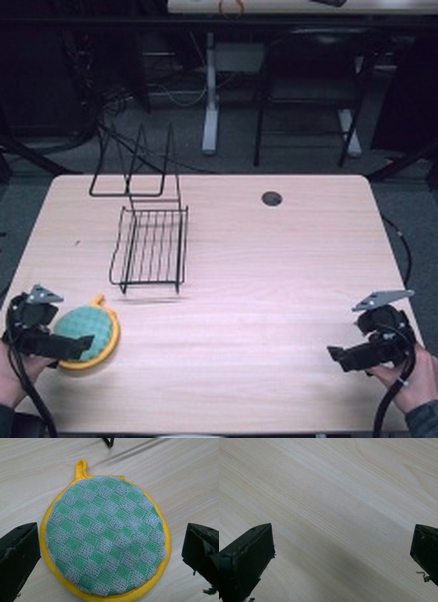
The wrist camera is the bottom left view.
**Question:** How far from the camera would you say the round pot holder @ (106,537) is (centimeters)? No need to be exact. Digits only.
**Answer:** 13

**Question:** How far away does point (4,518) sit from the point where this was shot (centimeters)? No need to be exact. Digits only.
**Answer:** 15

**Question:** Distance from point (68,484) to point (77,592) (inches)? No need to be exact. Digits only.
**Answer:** 4

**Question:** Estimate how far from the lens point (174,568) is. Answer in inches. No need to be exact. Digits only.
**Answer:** 6

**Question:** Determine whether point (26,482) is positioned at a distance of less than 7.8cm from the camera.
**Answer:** Nope

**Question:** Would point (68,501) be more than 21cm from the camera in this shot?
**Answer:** Nope

